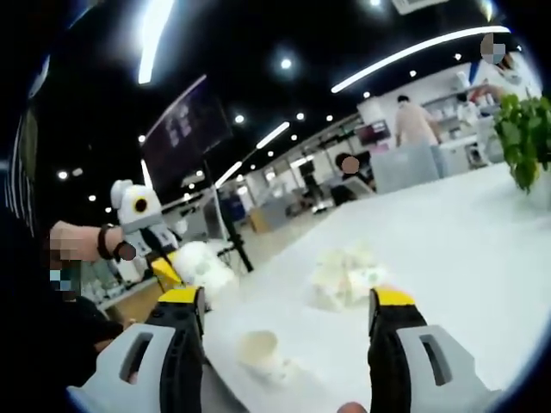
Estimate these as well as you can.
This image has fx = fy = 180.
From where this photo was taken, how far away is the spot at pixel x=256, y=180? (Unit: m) 5.943 m
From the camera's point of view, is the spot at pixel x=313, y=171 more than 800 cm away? no
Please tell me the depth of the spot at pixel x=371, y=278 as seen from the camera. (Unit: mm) 307 mm
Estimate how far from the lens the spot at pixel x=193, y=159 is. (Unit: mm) 701 mm
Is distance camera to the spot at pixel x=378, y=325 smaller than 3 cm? no
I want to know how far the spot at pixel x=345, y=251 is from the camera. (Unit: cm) 40.4 cm
